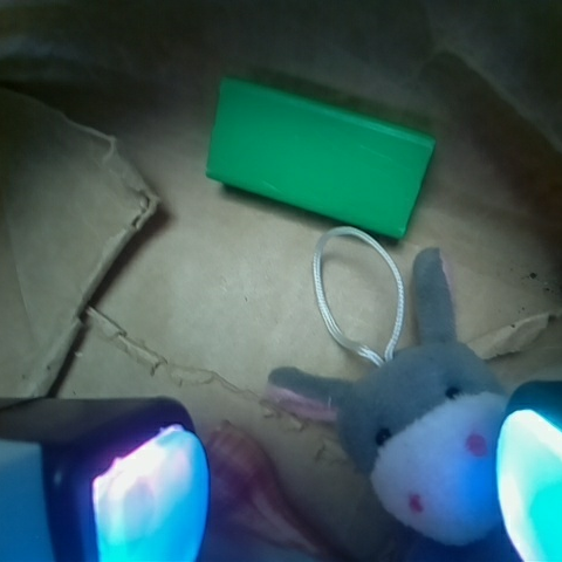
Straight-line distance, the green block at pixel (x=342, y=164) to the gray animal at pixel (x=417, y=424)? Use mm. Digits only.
69
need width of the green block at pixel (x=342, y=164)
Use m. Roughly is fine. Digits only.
0.03
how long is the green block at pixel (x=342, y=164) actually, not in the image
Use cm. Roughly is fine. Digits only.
6
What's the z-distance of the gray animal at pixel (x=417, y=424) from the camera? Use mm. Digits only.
75
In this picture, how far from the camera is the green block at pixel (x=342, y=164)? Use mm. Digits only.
105
